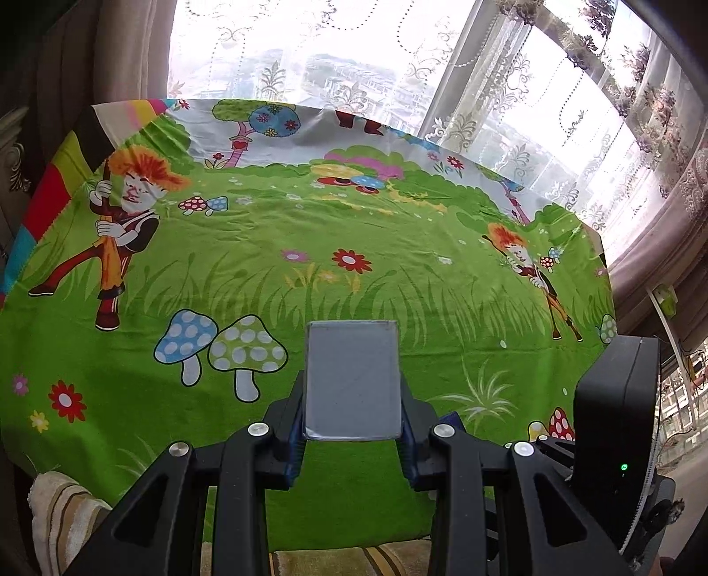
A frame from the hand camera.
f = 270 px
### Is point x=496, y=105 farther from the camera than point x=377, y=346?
Yes.

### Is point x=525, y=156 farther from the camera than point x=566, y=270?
Yes.

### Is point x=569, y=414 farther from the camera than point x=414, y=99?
No.

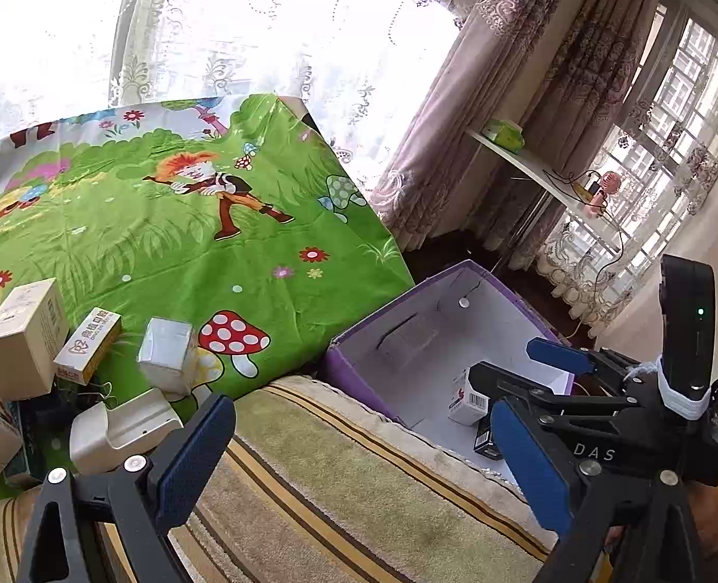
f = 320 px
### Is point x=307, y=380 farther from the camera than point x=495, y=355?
No.

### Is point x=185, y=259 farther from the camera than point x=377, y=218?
No.

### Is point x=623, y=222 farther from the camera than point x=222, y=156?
Yes.

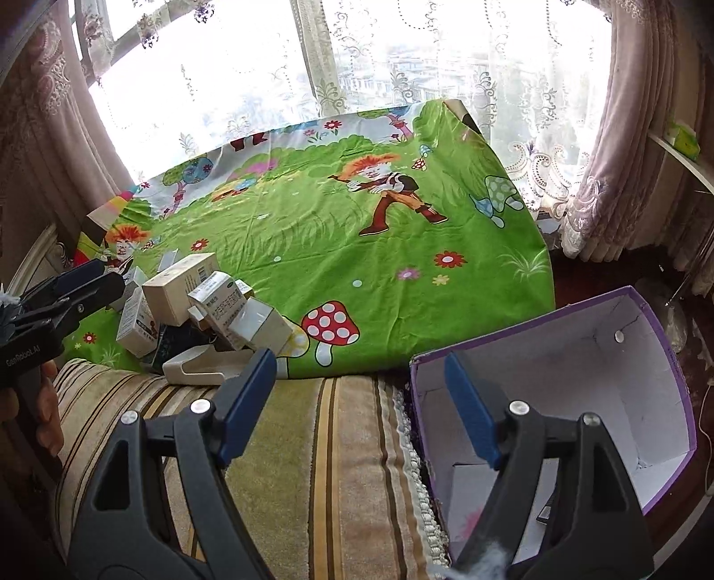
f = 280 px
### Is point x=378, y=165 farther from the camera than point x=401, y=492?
Yes.

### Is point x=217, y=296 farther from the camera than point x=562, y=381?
No.

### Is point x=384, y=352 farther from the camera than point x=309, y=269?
No.

